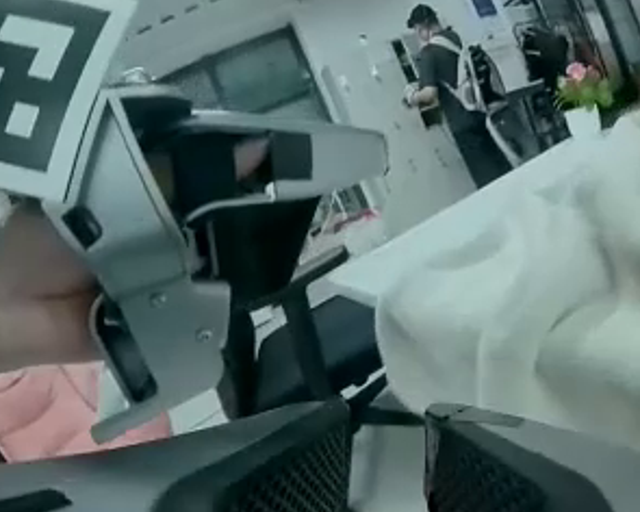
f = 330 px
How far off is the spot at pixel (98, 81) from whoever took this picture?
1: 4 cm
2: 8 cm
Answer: 2
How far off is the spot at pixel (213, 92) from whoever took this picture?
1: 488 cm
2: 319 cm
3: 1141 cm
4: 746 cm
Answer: 2
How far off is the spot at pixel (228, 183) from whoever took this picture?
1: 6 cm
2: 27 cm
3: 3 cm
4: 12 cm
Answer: 4
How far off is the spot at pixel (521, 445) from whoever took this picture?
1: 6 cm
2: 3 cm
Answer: 1
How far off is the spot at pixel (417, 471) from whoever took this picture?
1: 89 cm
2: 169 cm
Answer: 1
